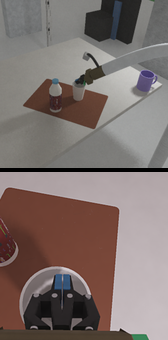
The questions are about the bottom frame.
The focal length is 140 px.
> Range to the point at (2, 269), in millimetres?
244
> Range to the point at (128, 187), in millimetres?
374
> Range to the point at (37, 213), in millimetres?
305
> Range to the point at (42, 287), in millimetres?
186
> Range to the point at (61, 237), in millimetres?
289
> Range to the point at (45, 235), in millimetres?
286
